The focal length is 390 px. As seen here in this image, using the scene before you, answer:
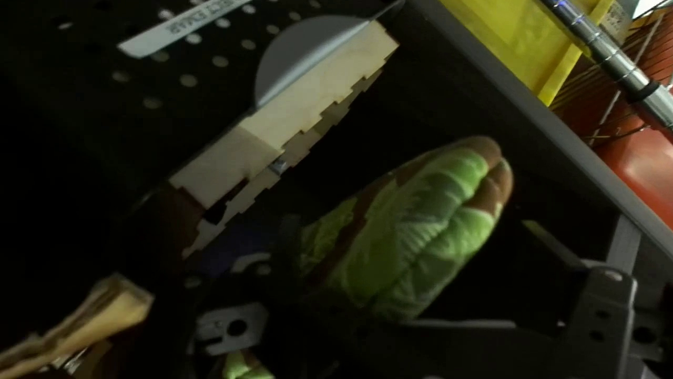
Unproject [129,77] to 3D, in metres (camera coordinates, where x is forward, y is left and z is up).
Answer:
(0.179, 0.096, 0.052)

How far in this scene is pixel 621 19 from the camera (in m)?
0.607

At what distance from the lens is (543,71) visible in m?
0.437

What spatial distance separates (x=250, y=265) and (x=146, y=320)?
0.031m

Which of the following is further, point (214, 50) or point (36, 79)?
point (214, 50)

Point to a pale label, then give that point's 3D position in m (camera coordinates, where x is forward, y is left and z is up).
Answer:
[182, 27], at (0.202, 0.081, 0.085)

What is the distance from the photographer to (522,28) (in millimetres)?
463

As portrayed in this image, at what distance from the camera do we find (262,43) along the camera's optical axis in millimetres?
218

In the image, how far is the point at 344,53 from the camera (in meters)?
0.242

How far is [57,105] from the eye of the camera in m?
0.169

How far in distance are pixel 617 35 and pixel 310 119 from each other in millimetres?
601

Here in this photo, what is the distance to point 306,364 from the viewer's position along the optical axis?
0.322 feet

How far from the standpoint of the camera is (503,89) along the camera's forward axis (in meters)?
0.301

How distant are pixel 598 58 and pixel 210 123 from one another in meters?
0.416

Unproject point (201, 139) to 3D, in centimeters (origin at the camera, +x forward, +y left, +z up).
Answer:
(17.4, 6.1, 2.2)

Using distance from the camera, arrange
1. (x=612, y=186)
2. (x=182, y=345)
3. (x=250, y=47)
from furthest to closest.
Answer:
1. (x=612, y=186)
2. (x=250, y=47)
3. (x=182, y=345)

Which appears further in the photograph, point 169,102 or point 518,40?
point 518,40

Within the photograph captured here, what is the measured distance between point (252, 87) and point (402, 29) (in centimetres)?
16.8
